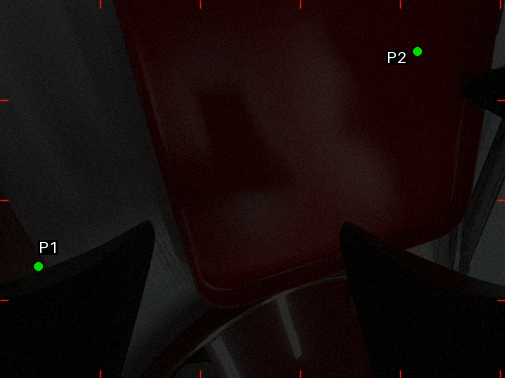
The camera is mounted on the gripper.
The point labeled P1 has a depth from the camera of one hundred forty-seven millimetres.
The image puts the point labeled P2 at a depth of one hundred seventy millimetres.
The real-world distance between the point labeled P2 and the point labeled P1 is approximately two hundred twenty-seven millimetres.
